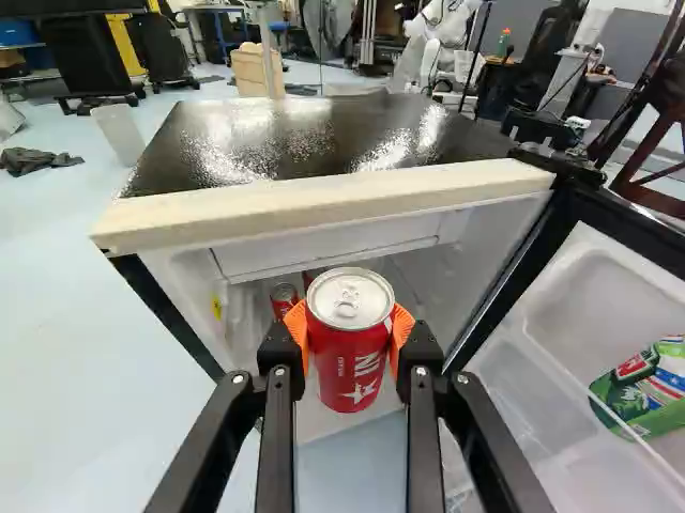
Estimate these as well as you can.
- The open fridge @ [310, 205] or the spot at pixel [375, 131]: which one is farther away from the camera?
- The spot at pixel [375, 131].
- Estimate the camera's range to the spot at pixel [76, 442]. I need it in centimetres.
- Approximately 72.2 centimetres.
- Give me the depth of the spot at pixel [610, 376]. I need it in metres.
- Approximately 0.256 metres.
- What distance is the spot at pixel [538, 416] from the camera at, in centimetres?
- Approximately 33.2 centimetres.
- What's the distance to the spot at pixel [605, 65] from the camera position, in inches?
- Approximately 81.2 inches.
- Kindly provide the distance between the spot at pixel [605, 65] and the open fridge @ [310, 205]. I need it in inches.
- Approximately 129.9 inches.
